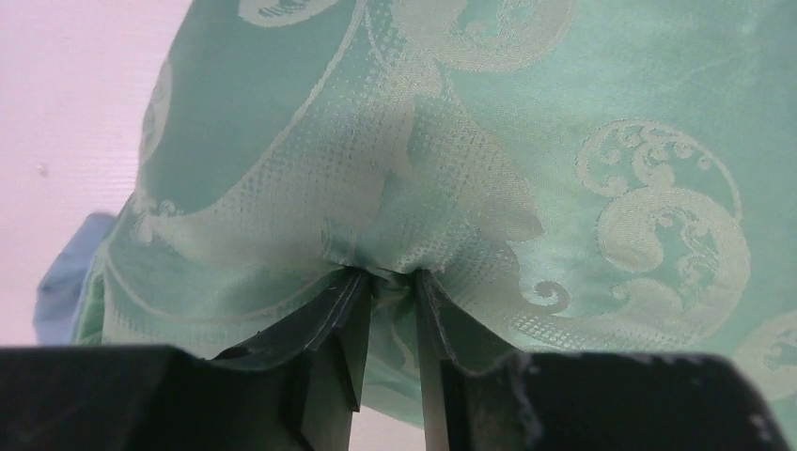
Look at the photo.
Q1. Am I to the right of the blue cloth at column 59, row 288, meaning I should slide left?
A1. Yes

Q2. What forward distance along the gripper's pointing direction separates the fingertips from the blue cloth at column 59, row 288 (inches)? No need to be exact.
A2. 1

